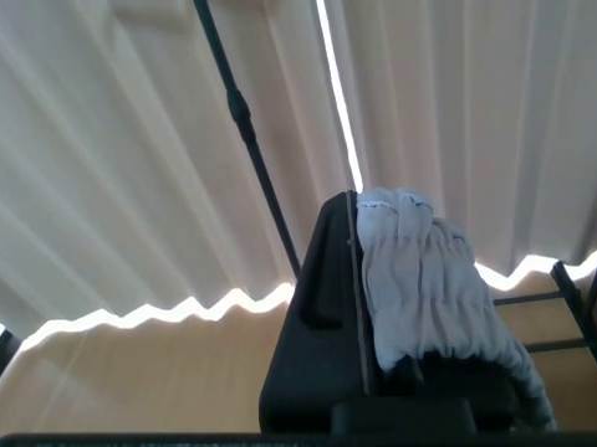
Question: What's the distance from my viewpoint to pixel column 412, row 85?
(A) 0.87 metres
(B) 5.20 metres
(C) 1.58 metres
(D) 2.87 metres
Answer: (A)

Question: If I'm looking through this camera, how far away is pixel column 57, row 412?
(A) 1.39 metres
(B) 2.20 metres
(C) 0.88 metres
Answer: (A)

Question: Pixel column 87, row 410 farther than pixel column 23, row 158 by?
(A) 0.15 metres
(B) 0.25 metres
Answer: (B)

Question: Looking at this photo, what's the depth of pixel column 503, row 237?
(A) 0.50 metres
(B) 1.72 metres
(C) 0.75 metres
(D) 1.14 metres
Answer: (D)

